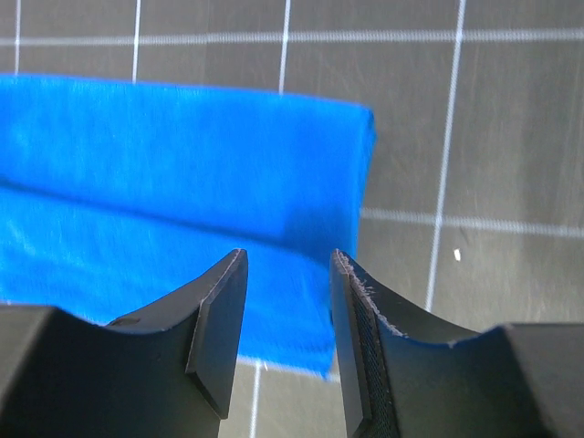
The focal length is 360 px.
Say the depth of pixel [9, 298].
~278 millimetres

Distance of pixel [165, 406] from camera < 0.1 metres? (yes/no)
yes

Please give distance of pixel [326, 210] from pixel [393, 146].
~58 millimetres

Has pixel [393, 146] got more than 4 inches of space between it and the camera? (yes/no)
yes

